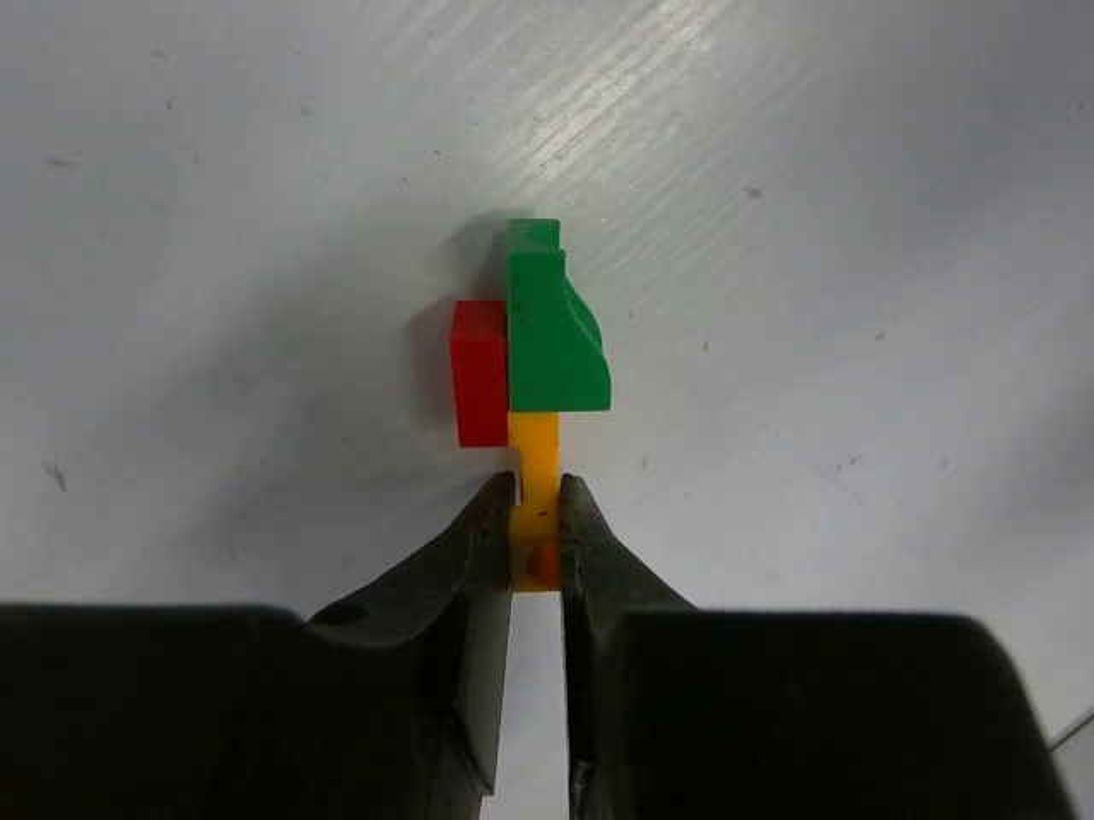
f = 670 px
What is the distance between the red lego near 481,369 and the dark green lego near 556,339, measured point to point in mm? Leave out the unit.
=> 15
How much does the red lego near 481,369 measure along its longest side in mm? Leave out the unit.
=> 28
distance from camera to the small yellow lego near 539,470 in mm? Leave out the unit.
=> 132
